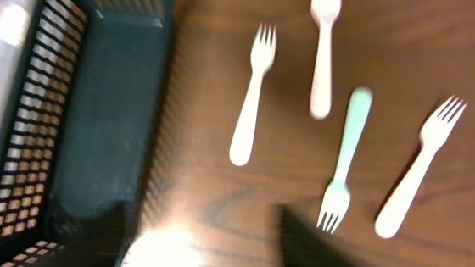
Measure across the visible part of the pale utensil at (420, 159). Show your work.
True size ≈ 17.0 cm
Opposite edges: (379, 234), (454, 98)
Size in the image = sqrt((454 - 379)^2 + (234 - 98)^2) = 155 px
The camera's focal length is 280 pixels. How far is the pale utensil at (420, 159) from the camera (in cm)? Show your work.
Depth = focal length * true size / size in the image = 280 * 17.0 / 155 = 30.7 cm
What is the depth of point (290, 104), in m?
0.308
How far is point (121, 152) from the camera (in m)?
0.310
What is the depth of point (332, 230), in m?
0.290
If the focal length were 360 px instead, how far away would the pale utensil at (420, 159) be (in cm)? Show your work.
Depth = focal length * true size / size in the image = 360 * 17.0 / 155 = 39.5 cm
